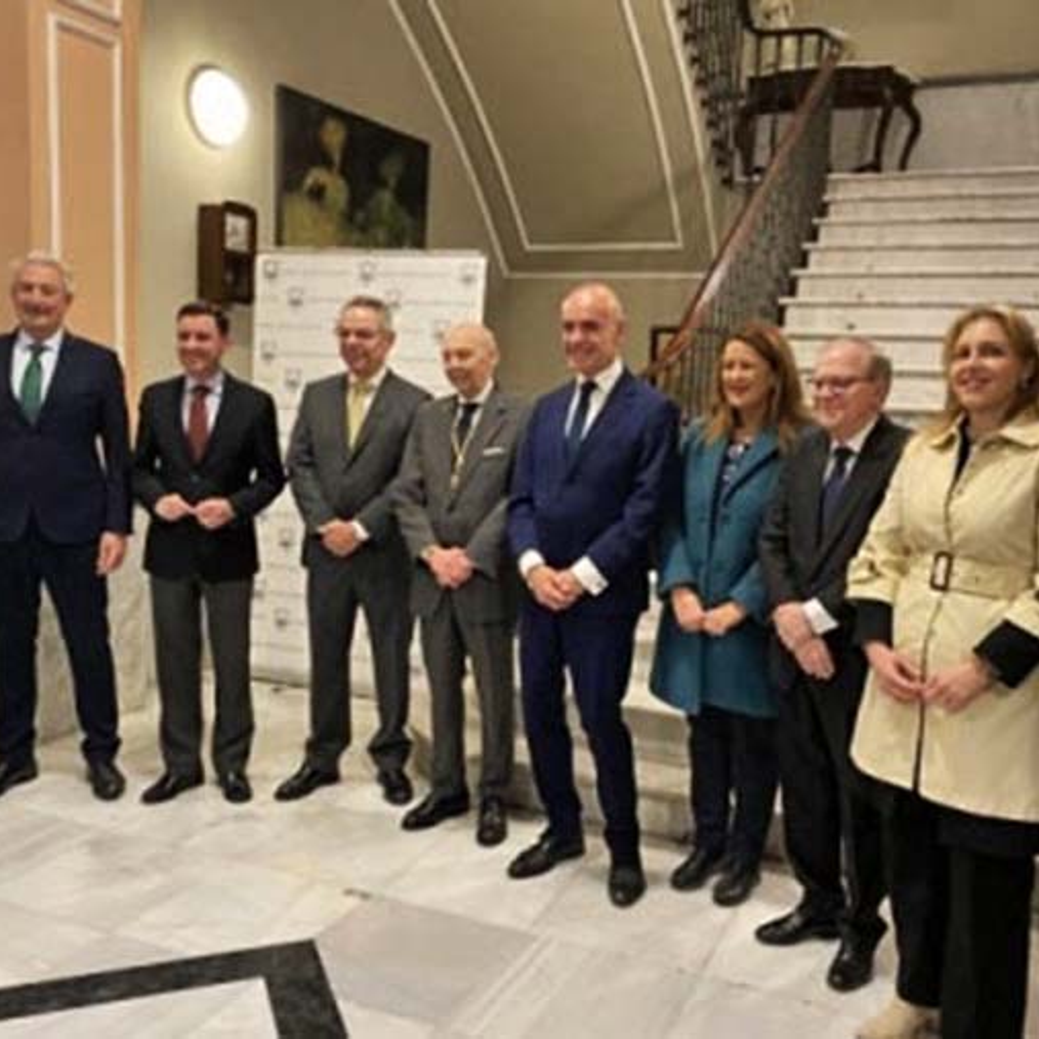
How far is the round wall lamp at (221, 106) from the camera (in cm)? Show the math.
Endpoints: (216, 66), (216, 148)
Physical size ~ 35.2 cm
Size in pixels = 148 - 66 = 82 px
Focal length ~ 1140 px
Distance = focal length * physical size / size in pixels = 1140 * 35.2 / 82 = 489.4 cm
